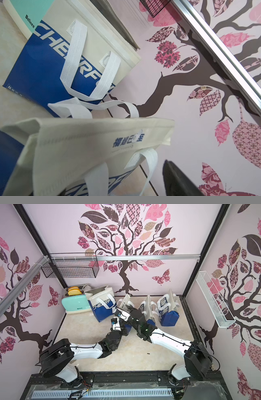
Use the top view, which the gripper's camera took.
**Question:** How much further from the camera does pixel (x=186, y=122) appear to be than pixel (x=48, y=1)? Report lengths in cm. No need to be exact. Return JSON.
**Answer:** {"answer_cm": 14}

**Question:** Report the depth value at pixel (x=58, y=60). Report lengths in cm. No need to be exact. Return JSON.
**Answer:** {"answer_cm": 27}

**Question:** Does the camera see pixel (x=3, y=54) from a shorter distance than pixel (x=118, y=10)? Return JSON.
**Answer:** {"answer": true}

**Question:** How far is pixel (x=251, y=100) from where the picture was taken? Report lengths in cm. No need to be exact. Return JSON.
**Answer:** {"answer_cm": 40}

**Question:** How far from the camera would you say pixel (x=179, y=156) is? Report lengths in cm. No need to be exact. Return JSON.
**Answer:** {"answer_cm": 54}

